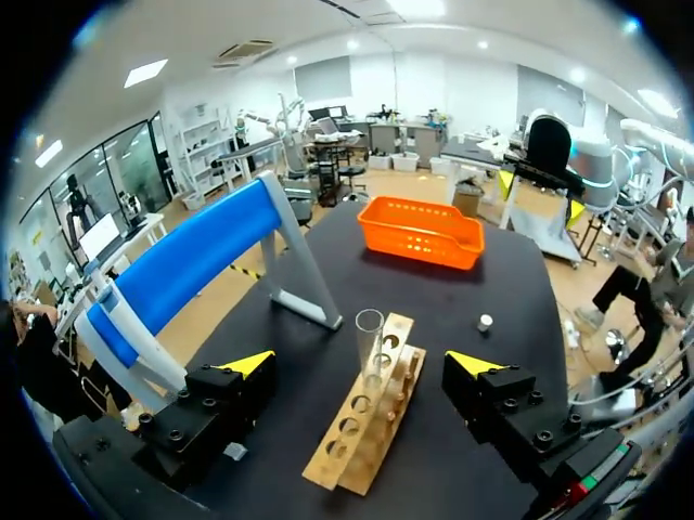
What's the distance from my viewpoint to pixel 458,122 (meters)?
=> 3.78 m.
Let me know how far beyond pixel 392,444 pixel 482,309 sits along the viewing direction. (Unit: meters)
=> 0.16 m.
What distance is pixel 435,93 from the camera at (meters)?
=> 3.54 m.
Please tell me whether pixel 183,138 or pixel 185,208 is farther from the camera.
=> Pixel 185,208.
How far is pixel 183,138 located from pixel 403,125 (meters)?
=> 3.86 m.
